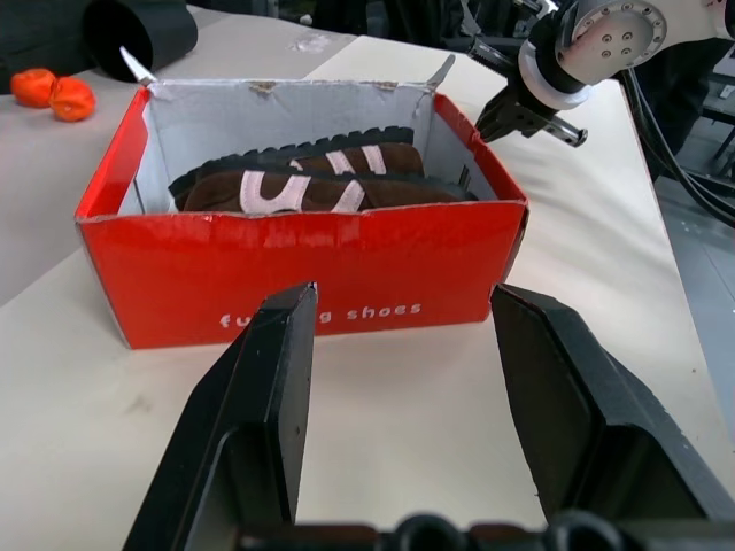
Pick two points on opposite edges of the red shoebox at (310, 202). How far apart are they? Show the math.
Physical span ≈ 19.4 cm
Opposite edges: (76, 220), (518, 187)
Span in the image = √((518 − 76)² + (220 − 187)²) = 443 px
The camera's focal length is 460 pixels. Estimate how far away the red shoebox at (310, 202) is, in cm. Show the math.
Distance = focal length × physical span ÷ span in the image = 460 × 19.4 ÷ 443 = 20.1 cm
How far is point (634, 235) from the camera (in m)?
0.341
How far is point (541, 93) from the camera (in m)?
0.327
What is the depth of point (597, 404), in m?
0.061
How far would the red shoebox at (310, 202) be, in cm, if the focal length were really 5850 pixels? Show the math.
Distance = focal length × physical span ÷ span in the image = 5850 × 19.4 ÷ 443 = 256.2 cm
